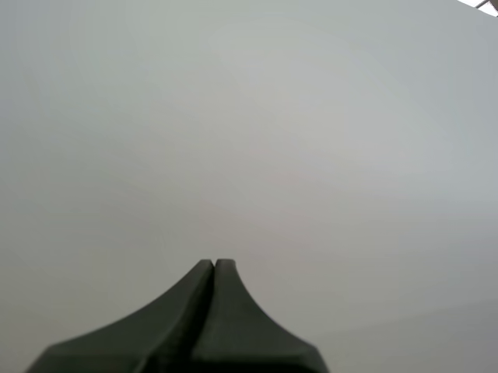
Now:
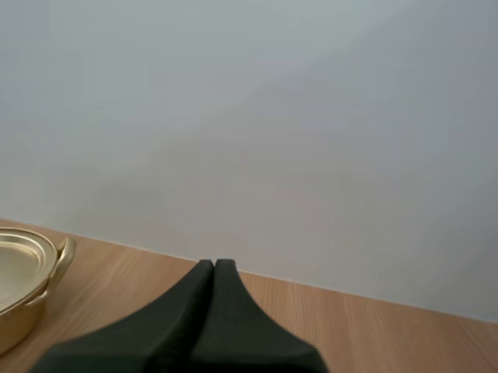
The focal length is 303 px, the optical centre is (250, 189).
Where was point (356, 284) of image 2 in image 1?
out of view
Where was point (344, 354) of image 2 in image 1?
out of view
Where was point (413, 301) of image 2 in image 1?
out of view
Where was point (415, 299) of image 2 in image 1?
out of view
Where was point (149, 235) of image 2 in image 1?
out of view
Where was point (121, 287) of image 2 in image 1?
out of view
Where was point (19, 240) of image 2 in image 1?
out of view
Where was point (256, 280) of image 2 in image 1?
out of view
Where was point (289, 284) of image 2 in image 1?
out of view
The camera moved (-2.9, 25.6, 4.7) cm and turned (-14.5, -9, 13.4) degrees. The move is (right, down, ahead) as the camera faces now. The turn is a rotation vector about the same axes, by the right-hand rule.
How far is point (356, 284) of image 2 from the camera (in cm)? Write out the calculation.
Match in image 1: out of view, so can't triangulate
Depth by eye ≈ 45.3 cm
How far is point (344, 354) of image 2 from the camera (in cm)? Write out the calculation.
Match in image 1: out of view, so can't triangulate
Depth by eye ≈ 35.7 cm
